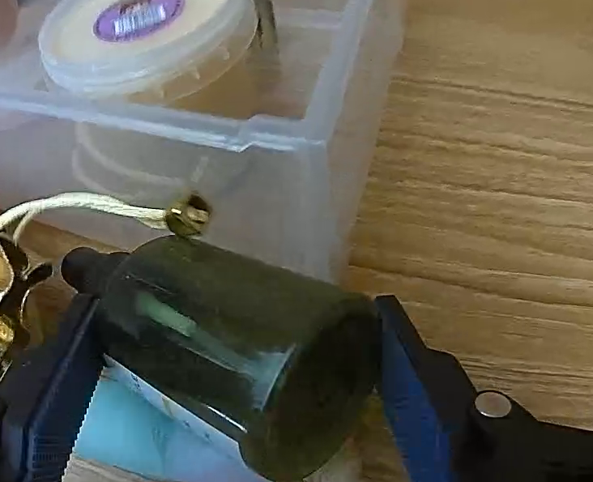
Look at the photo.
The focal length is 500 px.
How far away from the viewer does the lidded cream tub @ (151, 29) sit? Answer: 12.7cm from the camera.
Tell me whether the spot at (394, 426) is closer to the camera than the light blue packet @ (143, 434). Reply YES or NO. Answer: YES.
If you measured straight from the lidded cream tub @ (151, 29) to the spot at (115, 37) with a ruler, what would you get? Answer: Around 1.2cm, point to point.
Q: distance between the light blue packet @ (143, 434) and the spot at (394, 426)? Answer: Best guess: 6.4cm.
Which of these two is further from the camera: the spot at (357, 386), the spot at (115, 37)? Answer: The spot at (115, 37), I'd say.
What distance is the spot at (472, 252) from the camera at? Answer: Approximately 15.8cm.
How far from the camera would you say the spot at (534, 215) is? Answer: Roughly 16.3cm.
